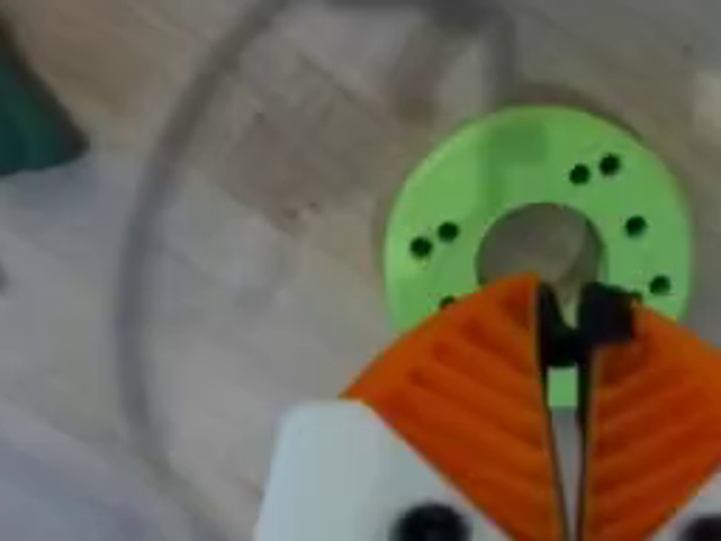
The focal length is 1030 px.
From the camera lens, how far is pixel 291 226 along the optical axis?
12.07 inches

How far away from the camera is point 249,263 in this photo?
1.020 ft

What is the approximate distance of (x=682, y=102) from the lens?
28.8cm

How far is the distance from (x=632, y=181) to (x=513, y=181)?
1.29 inches

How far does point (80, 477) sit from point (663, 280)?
0.608ft

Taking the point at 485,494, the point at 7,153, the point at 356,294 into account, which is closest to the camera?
the point at 485,494

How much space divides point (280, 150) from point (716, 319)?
0.458ft

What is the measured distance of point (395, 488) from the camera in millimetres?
145

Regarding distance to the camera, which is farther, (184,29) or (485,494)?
(184,29)

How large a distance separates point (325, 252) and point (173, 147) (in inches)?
2.00

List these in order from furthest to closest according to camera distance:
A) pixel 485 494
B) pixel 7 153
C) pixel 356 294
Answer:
pixel 356 294 → pixel 7 153 → pixel 485 494

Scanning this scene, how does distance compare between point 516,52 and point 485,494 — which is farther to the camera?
point 516,52

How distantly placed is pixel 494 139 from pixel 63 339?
0.14 meters

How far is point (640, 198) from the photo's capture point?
277 mm

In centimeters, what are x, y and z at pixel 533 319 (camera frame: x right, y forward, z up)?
(3.1, 18.0, -0.9)

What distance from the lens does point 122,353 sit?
32.1 cm

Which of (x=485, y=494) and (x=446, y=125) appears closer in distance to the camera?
(x=485, y=494)

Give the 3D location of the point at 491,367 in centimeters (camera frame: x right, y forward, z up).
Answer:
(2.2, 17.1, -1.6)

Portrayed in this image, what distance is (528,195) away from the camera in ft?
0.92

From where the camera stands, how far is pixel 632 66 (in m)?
0.29

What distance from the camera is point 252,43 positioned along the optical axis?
0.29 m

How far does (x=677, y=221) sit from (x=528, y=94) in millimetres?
56

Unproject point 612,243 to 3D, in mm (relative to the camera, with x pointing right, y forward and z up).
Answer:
(70, 280, 8)
